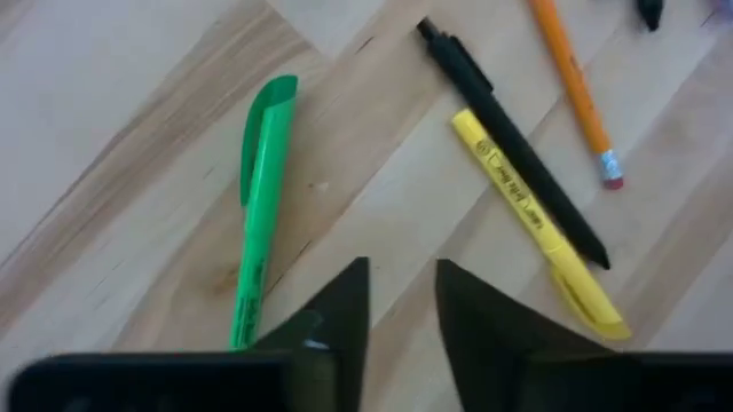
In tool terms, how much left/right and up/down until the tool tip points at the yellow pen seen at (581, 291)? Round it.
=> 9 centimetres to the right; 4 centimetres down
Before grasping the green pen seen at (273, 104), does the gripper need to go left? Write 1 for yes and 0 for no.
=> 1
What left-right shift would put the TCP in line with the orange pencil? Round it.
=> 8 centimetres to the right
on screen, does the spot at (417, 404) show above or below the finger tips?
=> below
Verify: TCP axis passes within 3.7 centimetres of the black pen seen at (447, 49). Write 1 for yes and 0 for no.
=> 0
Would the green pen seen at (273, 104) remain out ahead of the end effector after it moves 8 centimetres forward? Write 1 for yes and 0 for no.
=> 0
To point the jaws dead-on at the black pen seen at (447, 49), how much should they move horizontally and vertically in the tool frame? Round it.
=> 2 centimetres to the right; 7 centimetres up
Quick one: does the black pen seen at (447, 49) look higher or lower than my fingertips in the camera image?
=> higher
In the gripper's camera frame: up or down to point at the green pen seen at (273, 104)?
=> up
